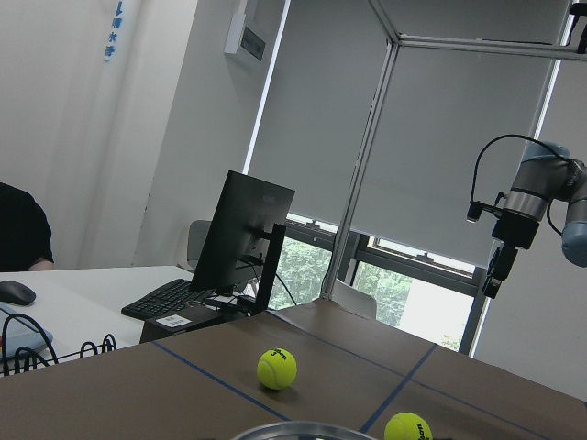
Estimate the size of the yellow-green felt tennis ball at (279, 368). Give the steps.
True span: about 6.7 cm
Opposite edges: (257, 368), (296, 368)
Span in pixels = 296 - 257 = 39 px
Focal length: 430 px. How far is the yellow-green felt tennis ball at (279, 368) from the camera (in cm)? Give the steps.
Depth = focal length * true span / span in pixels = 430 * 6.7 / 39 = 73.9 cm
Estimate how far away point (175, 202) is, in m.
2.51
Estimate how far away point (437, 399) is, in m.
0.88
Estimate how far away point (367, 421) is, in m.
0.71
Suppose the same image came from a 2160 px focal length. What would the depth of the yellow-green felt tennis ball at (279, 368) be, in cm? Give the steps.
Depth = focal length * true span / span in pixels = 2160 * 6.7 / 39 = 371.1 cm
